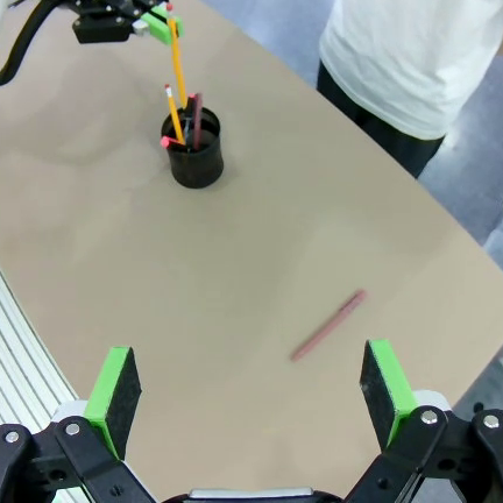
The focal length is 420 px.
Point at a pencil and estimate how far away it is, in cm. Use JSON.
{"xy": [358, 298], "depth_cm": 57.3}
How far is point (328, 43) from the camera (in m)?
0.840
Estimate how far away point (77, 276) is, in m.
0.592
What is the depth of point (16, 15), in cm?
81.7
